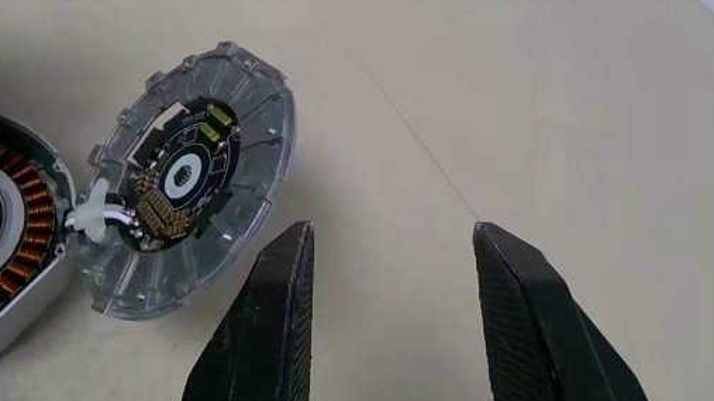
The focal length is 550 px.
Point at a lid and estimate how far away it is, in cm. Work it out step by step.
Location: (175, 203)
Edges: (109, 313), (250, 52)
Size in the image = sqrt((250 - 109)**2 + (313 - 52)**2) = 297 px
True size ~ 8.8 cm
Depth = focal length * true size / size in the image = 550 * 8.8 / 297 = 16.3 cm
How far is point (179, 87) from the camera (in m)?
0.186
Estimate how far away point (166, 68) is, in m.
0.274
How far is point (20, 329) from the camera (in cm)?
18.1
